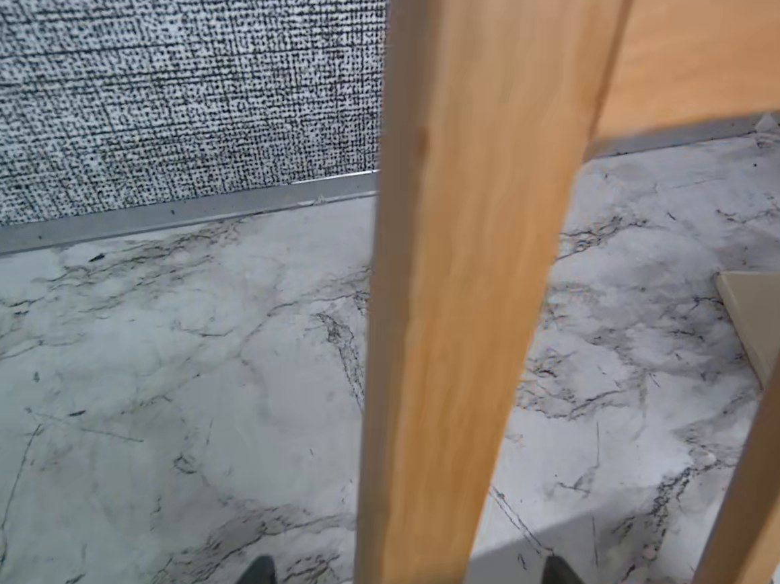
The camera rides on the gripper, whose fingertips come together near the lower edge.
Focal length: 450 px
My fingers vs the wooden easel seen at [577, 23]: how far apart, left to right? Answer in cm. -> Right 1.7 cm.
